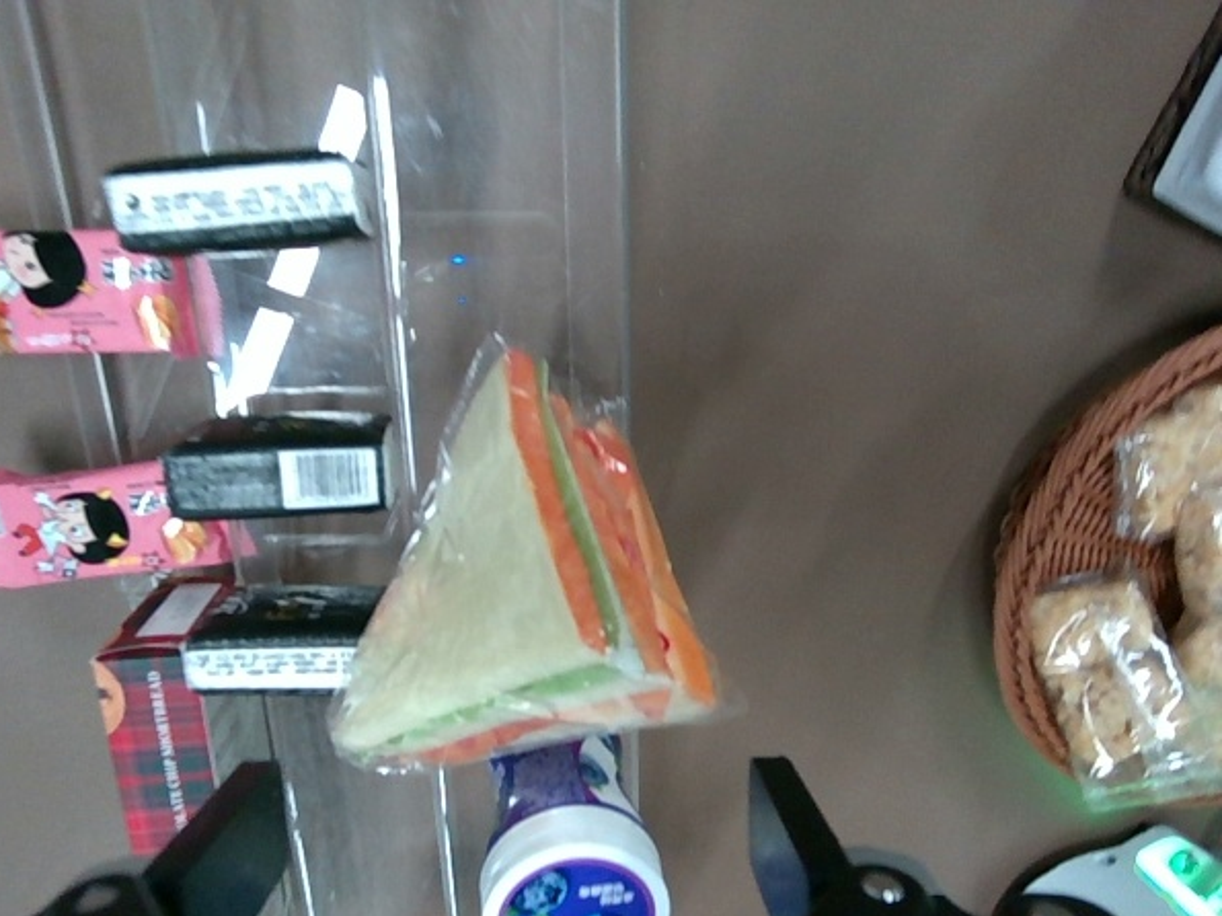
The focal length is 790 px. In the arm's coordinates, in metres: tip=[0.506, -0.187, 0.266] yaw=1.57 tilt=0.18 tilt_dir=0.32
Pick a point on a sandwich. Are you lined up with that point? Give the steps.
Sandwich: pixel (526, 598)
Going straight down, the gripper lands at: (524, 675)
Error right in the image ≈ 0.002 m
Error up in the image ≈ 0.017 m
Image right, in the arm's axes = (cos(yaw), sin(yaw)) = (cos(1.57), sin(1.57)) = (0.001, 1.000)
Image up, in the arm's axes = (-sin(yaw), cos(yaw)) = (-1.000, 0.001)
Move = error right * image right + error up * image up = 0.002 * (0.001, 1.000) + 0.017 * (-1.000, 0.001) = (-0.017, 0.002) m
Target = tip + move = (0.506, -0.187) + (-0.017, 0.002) = (0.489, -0.185) m
Distance to move = sqrt((-0.017)^2 + 0.002^2) = 0.017 m
Lined up (within 0.02 m)? 0.017 < 0.02, so yes
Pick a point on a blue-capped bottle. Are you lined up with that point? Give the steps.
Blue-capped bottle: pixel (569, 882)
Going straight down, the gripper lands at: (524, 675)
Error right in the image ≈ 0.010 m
Error up in the image ≈ -0.073 m
Image right, in the arm's axes = (cos(yaw), sin(yaw)) = (cos(1.57), sin(1.57)) = (0.001, 1.000)
Image up, in the arm's axes = (-sin(yaw), cos(yaw)) = (-1.000, 0.001)
Move = error right * image right + error up * image up = 0.010 * (0.001, 1.000) + (-0.073) * (-1.000, 0.001) = (0.073, 0.010) m
Target = tip + move = (0.506, -0.187) + (0.073, 0.010) = (0.579, -0.177) m
Distance to move = sqrt(0.073^2 + 0.010^2) = 0.074 m
Lined up (within 0.02 m)? 0.074 >= 0.02, so no
